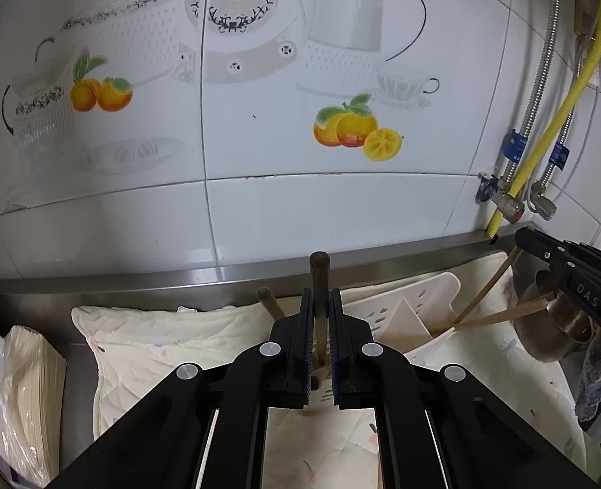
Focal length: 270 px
### Estimate the camera's range to the white slotted utensil holder at 409,308.
It's 0.273 m away.

### What's the distance to the cloth at 154,339 from the camera position?
Its depth is about 0.280 m.

### What's the camera depth reading for the spot at 167,75?
Its depth is about 0.161 m.

### Tell me which of the spot at 366,221 and the spot at 162,326 is more distant from the lens.
The spot at 366,221, it's more distant.

### So how far is the cloth at 154,339 from the white slotted utensil holder at 409,308?
They're about 0.303 m apart.

### Please tell me whether the spot at 127,120 or the spot at 300,287 is farther from the camera.
I think the spot at 300,287.

